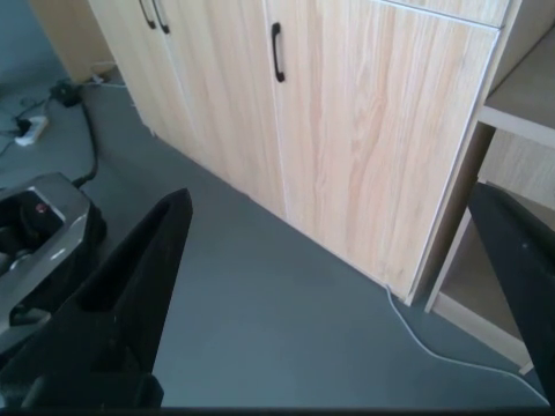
Identify the one closer to the camera: the surface at (x=283, y=37) or the grey floor at (x=271, y=302). Use a full sentence.
Answer: Measured from the camera, the closer of the surface at (x=283, y=37) and the grey floor at (x=271, y=302) is the surface at (x=283, y=37).
Identify the one closer to the camera: the surface at (x=86, y=109) or the surface at (x=356, y=93). Use a full sentence.
Answer: Measured from the camera, the closer of the surface at (x=86, y=109) and the surface at (x=356, y=93) is the surface at (x=356, y=93).
Identify the one closer to the camera: the cabinet doors at (x=364, y=104) or the surface at (x=190, y=80). Use a full sentence.
Answer: Measured from the camera, the closer of the cabinet doors at (x=364, y=104) and the surface at (x=190, y=80) is the cabinet doors at (x=364, y=104).
Identify the one closer to the camera: the surface at (x=226, y=39) or the surface at (x=409, y=305). Use a full sentence.
Answer: Measured from the camera, the closer of the surface at (x=226, y=39) and the surface at (x=409, y=305) is the surface at (x=226, y=39).
Compute the norm of the vector from the surface at (x=409, y=305) to the grey floor at (x=271, y=302). No need to be exact. Use a full sentence.
Answer: Taking depth into account, the surface at (x=409, y=305) and the grey floor at (x=271, y=302) are 359 millimeters apart.
Let me know the depth of the surface at (x=364, y=247). No need to be exact. Use a full sentence.
Answer: In this image, the depth of the surface at (x=364, y=247) is roughly 915 millimeters.
Give an estimate of the distance between the surface at (x=226, y=39) and the surface at (x=356, y=93). No need to be exact. Use a full sentence.
Answer: Taking depth into account, the surface at (x=226, y=39) and the surface at (x=356, y=93) are 322 millimeters apart.
From the cabinet doors at (x=364, y=104), how far is the surface at (x=190, y=80)? No need to be exact. Use a full sentence.
Answer: The vector from the cabinet doors at (x=364, y=104) to the surface at (x=190, y=80) has a length of 526 millimeters.
